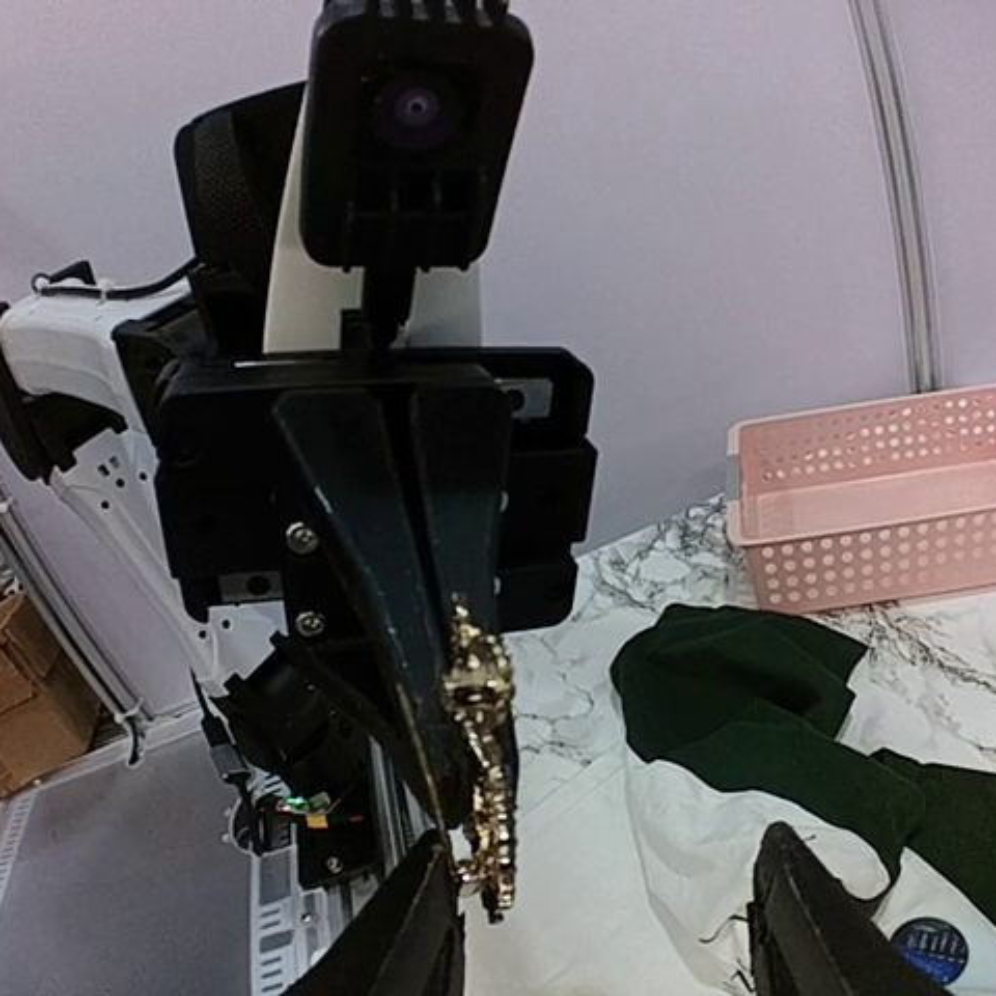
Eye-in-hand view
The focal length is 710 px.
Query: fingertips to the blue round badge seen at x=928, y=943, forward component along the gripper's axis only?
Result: 10.0 cm.
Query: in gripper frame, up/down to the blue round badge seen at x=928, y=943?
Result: Down 24.2 cm.
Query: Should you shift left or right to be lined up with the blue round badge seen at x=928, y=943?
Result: Right.
